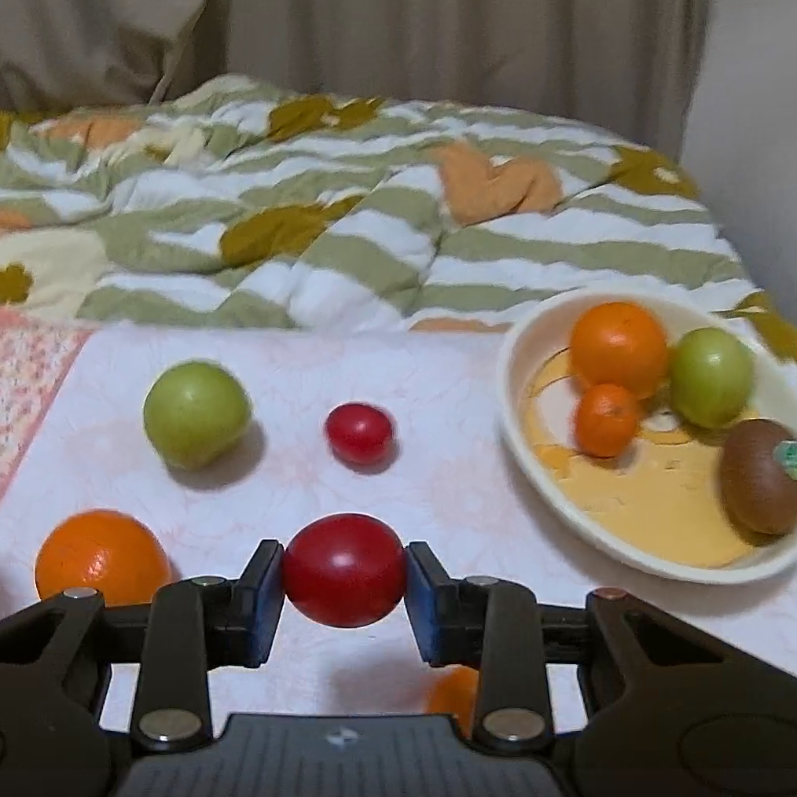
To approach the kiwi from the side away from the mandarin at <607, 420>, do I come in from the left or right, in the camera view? right
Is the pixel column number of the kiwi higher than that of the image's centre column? yes
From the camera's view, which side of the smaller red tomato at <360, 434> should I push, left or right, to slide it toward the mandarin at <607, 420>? left
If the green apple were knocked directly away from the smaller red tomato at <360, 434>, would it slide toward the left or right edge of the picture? right
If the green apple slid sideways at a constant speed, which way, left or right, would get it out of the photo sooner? right
